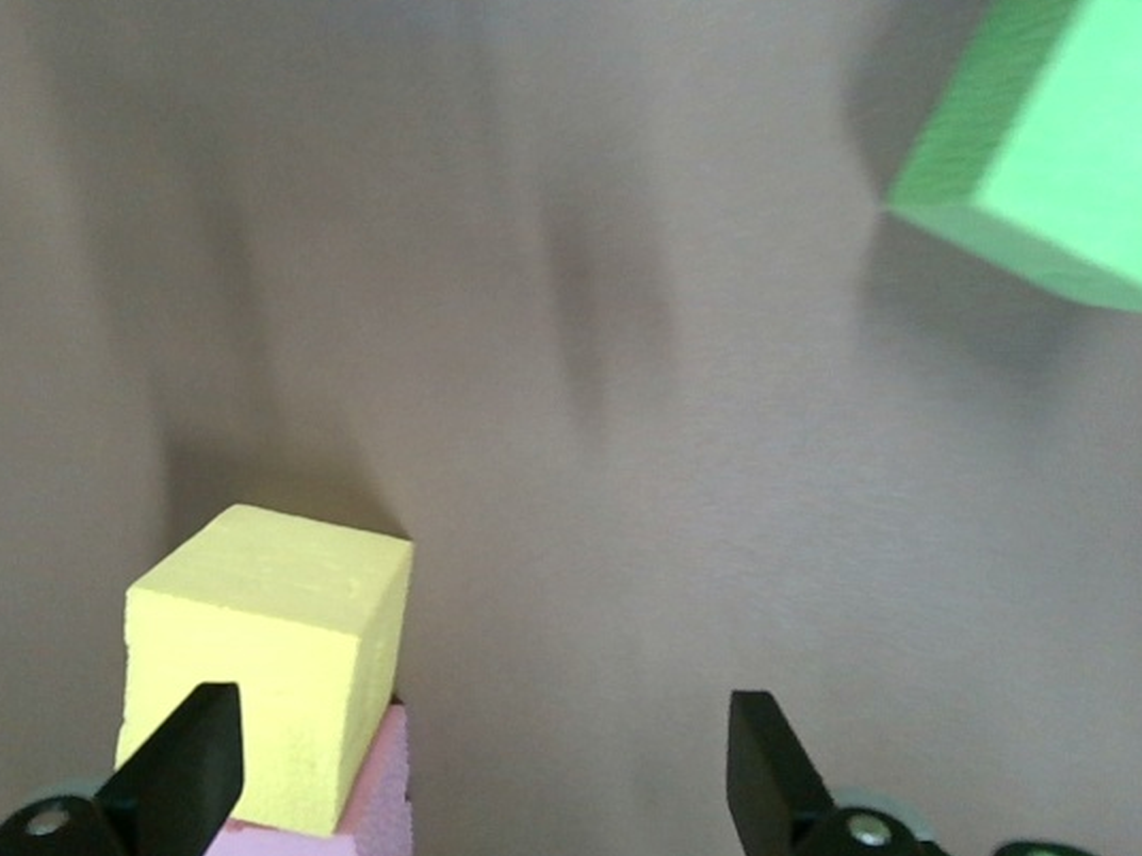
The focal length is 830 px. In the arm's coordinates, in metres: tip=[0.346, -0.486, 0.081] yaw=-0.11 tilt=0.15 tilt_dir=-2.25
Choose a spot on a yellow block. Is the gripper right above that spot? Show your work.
Yellow block: at (280, 603)
Spot straight below the gripper: (529, 560)
Error right in the image ≈ -0.056 m
Error up in the image ≈ 0.009 m (as if seen from straight overhead; perspective puts the point's pixel below the landing spot)
Image right, in the arm's axes = (cos(yaw), sin(yaw)) = (cos(-0.11), sin(-0.11)) = (0.994, -0.110)
Image up, in the arm's axes = (-sin(yaw), cos(yaw)) = (0.110, 0.994)
Move = error right * image right + error up * image up = -0.056 * (0.994, -0.110) + 0.009 * (0.110, 0.994) = (-0.055, 0.015) m
Goal = tip + move = (0.346, -0.486) + (-0.055, 0.015) = (0.291, -0.471) m
Distance to move = sqrt((-0.055)^2 + 0.015^2) = 0.057 m
Lined up (within 0.02 m)? 0.057 >= 0.02, so no
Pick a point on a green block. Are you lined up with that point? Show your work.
Green block: at (1059, 165)
Spot straight below the gripper: (529, 560)
Error right in the image ≈ 0.112 m
Error up in the image ≈ 0.108 m
Image right, in the arm's axes = (cos(yaw), sin(yaw)) = (cos(-0.11), sin(-0.11)) = (0.994, -0.110)
Image up, in the arm's axes = (-sin(yaw), cos(yaw)) = (0.110, 0.994)
Move = error right * image right + error up * image up = 0.112 * (0.994, -0.110) + 0.108 * (0.110, 0.994) = (0.123, 0.095) m
Goal = tip + move = (0.346, -0.486) + (0.123, 0.095) = (0.469, -0.391) m
Distance to move = sqrt(0.123^2 + 0.095^2) = 0.155 m
Lined up (within 0.02 m)? 0.155 >= 0.02, so no
